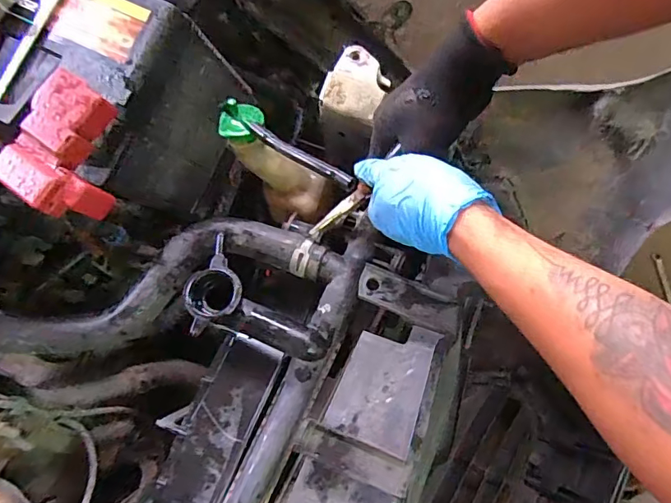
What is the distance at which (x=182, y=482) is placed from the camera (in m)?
0.446

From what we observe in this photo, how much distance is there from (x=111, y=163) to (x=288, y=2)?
0.320 m

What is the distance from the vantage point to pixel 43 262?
67.8cm

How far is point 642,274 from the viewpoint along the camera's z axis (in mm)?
1099

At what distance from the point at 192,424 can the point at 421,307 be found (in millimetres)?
231

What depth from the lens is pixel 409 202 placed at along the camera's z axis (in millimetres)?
355

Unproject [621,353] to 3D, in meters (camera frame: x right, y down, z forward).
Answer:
(0.151, 0.054, 0.247)

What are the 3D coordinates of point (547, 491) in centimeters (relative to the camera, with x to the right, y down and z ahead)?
(40.1, 45.6, 88.9)

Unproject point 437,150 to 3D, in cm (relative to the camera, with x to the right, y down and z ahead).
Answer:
(8.1, -7.9, 38.4)

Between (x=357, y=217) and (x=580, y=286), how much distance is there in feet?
0.810

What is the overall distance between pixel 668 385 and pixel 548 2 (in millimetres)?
234

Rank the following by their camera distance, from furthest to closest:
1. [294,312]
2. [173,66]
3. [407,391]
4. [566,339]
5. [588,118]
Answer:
1. [588,118]
2. [294,312]
3. [173,66]
4. [407,391]
5. [566,339]

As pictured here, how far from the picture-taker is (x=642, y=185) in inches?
34.75

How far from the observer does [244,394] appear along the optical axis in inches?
17.84

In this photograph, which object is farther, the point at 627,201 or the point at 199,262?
the point at 627,201

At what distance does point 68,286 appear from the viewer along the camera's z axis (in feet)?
2.226

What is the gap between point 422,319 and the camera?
41.3 cm

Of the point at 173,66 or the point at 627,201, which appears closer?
the point at 173,66

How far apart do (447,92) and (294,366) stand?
25.4 cm

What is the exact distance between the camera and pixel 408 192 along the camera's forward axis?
35.6 centimetres

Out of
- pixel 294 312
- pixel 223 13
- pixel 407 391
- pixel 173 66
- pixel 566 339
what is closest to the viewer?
pixel 566 339

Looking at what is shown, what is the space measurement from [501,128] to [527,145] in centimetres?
6.3

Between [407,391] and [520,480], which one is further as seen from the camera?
[520,480]
